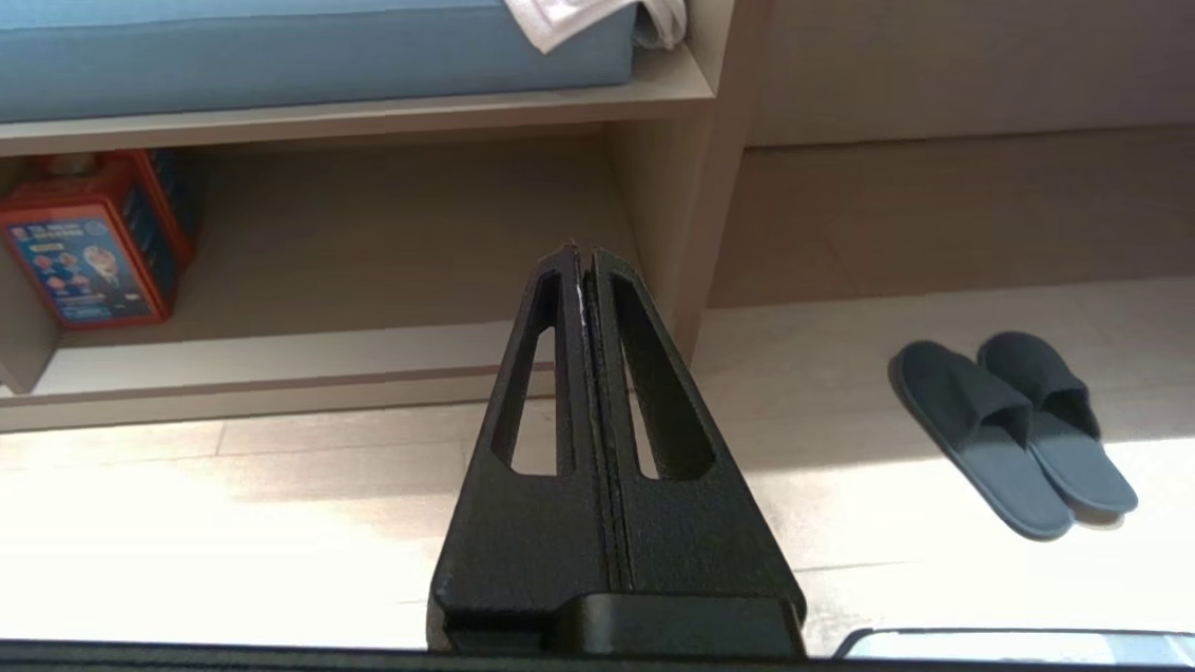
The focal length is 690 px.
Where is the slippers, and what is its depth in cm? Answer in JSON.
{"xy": [1010, 429], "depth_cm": 83.0}
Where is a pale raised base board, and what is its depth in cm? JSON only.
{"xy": [267, 349], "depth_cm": 87.3}
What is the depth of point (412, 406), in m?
0.898
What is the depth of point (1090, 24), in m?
1.140
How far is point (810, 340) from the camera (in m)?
0.963
